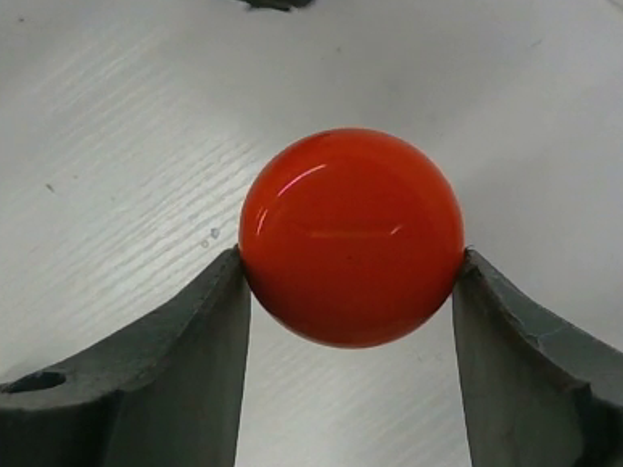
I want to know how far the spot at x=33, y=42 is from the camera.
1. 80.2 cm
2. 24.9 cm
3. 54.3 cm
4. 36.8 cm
2. 24.9 cm
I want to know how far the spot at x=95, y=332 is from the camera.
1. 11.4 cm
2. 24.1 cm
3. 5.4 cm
2. 24.1 cm
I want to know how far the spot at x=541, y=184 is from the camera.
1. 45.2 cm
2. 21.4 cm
2. 21.4 cm
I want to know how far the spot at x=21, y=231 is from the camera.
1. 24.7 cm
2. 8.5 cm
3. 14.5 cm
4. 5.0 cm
1. 24.7 cm
